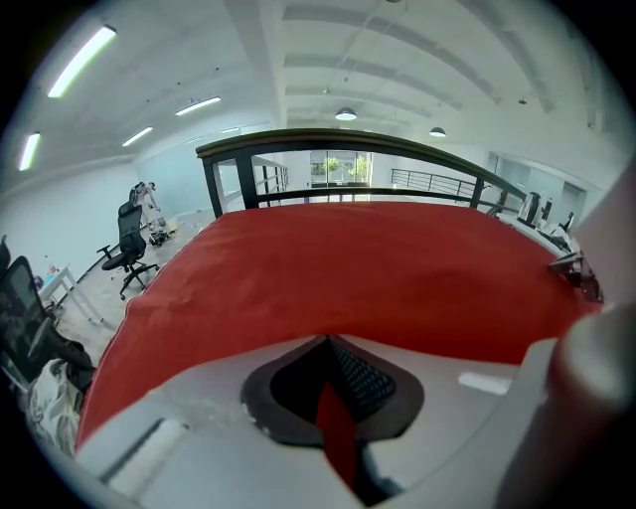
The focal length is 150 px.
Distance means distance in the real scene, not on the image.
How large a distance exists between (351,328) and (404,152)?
0.744m

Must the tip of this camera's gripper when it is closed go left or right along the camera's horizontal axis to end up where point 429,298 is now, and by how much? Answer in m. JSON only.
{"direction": "right", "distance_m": 0.116}

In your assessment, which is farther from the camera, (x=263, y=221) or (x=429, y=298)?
(x=263, y=221)

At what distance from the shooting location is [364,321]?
0.135m

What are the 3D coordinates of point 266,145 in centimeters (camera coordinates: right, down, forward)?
(-20.3, -40.4, 44.1)

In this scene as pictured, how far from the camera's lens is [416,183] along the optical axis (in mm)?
6160

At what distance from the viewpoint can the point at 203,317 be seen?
0.132m

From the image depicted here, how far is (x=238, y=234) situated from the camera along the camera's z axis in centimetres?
30.3

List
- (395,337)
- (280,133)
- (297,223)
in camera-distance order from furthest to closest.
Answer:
(280,133), (297,223), (395,337)

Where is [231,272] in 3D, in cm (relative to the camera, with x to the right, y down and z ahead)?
(-13.3, 2.0, 19.5)

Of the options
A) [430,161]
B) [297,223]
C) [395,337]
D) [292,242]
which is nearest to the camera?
[395,337]

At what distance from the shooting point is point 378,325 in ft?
0.429

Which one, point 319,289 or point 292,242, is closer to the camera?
point 319,289

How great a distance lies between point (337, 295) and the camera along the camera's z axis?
163mm

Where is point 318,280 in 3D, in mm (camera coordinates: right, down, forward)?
(-7, 27, 183)

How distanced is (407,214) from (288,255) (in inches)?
15.21

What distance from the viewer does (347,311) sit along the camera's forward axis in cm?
14.5

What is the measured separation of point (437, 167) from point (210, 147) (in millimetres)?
7488

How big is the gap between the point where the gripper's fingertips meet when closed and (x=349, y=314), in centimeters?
3.7

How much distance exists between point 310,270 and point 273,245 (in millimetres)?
101

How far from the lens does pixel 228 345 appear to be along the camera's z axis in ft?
0.366

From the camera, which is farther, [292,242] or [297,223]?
[297,223]

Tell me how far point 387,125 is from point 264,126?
5386 mm

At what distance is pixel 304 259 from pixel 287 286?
57 mm

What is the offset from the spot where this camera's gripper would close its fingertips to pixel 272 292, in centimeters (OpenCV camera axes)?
(-6.7, -1.4, 5.6)

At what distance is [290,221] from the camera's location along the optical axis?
0.357 meters
